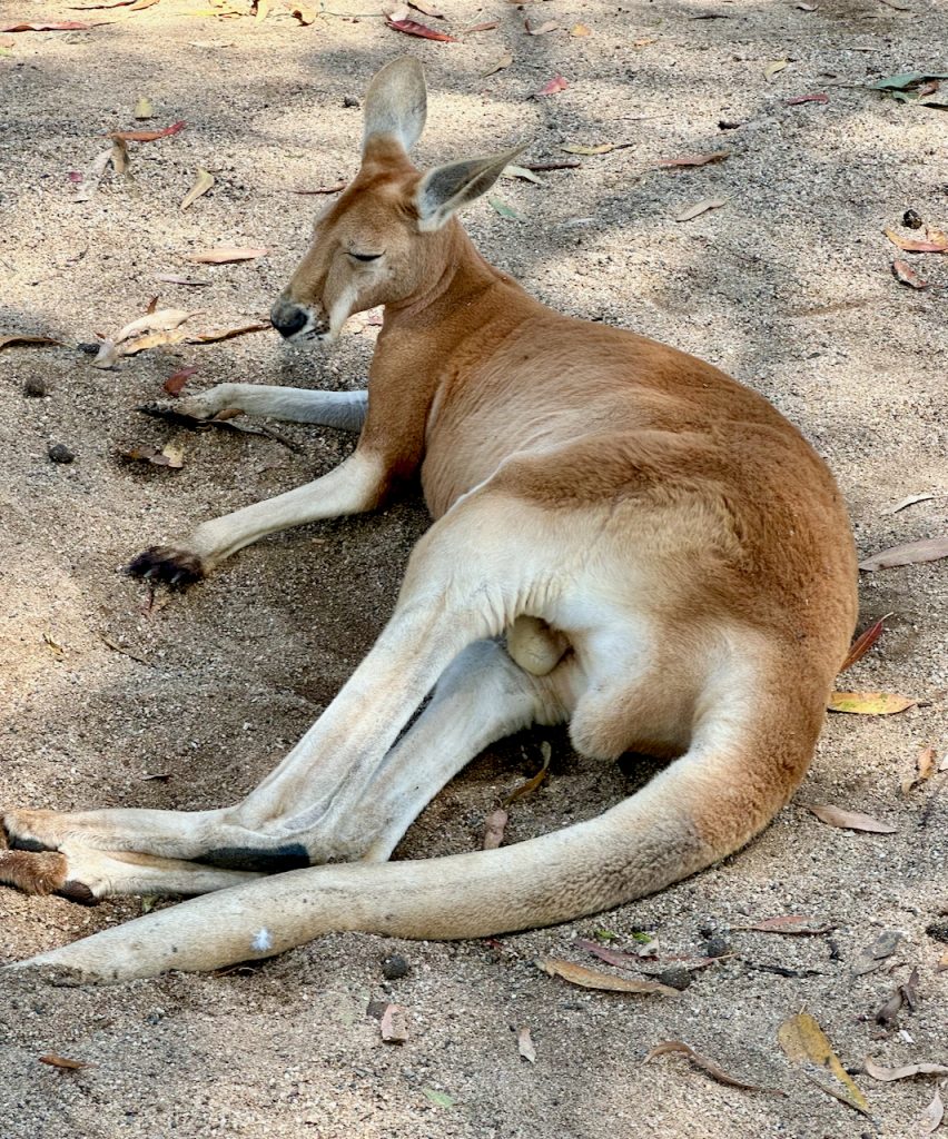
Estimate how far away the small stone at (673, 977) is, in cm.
264.6
